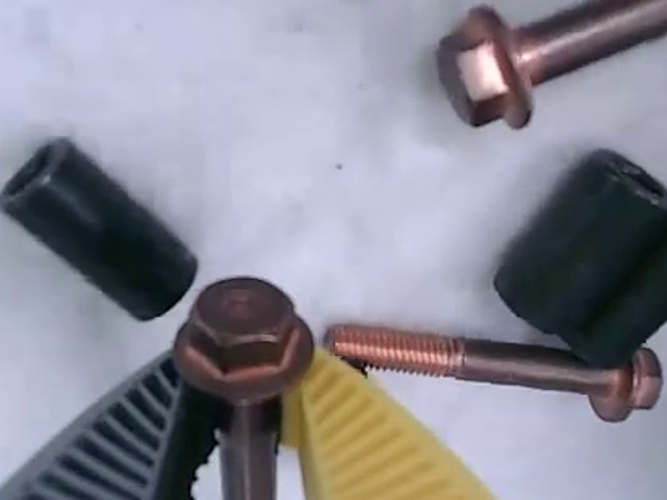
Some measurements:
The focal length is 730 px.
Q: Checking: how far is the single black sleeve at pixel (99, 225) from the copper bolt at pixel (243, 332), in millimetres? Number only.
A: 35
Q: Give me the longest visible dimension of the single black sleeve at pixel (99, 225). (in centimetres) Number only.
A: 3.6
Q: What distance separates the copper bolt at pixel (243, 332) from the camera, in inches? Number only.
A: 4.2
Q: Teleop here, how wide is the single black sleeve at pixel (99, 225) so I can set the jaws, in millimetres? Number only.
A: 16
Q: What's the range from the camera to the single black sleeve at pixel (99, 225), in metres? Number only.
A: 0.125
